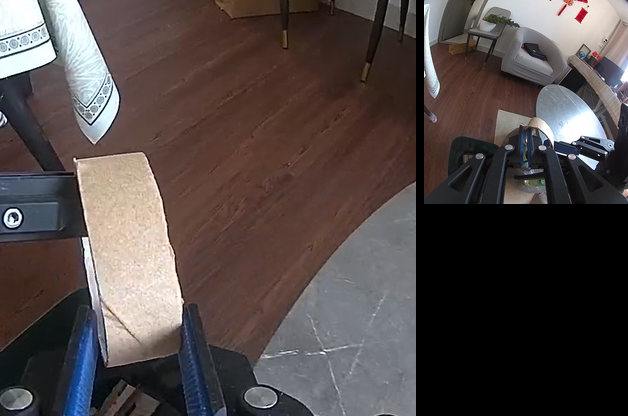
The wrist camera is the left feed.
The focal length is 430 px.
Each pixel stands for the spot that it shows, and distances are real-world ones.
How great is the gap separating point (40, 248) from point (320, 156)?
0.67 m

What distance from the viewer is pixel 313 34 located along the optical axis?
4.728 feet

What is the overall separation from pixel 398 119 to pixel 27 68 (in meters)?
0.99

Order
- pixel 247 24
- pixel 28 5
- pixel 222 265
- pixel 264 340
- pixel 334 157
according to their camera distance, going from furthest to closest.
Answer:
pixel 247 24
pixel 334 157
pixel 222 265
pixel 264 340
pixel 28 5

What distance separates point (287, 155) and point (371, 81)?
475 millimetres

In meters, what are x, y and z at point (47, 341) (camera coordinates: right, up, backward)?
(-0.180, -0.155, -0.450)

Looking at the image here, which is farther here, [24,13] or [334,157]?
[334,157]

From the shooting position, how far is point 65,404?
76mm

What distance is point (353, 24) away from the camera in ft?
4.93

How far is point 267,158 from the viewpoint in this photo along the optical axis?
1.01m

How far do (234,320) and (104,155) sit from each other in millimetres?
532

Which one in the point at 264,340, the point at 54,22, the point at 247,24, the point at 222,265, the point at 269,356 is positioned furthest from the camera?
the point at 247,24

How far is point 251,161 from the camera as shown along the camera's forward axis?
1.00 m

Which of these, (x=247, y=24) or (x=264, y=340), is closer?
(x=264, y=340)

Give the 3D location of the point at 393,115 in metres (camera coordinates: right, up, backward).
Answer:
(0.531, 0.255, -1.118)

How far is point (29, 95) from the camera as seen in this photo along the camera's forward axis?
123.3 cm

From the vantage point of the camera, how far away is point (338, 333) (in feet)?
0.54

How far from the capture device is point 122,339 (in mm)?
105

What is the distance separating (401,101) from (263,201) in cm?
60.6

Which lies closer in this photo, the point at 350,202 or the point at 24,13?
the point at 24,13

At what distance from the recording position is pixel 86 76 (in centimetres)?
53.2

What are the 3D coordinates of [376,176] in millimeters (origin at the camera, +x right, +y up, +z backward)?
(400, 71, -960)

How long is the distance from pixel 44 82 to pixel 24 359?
1.08 meters
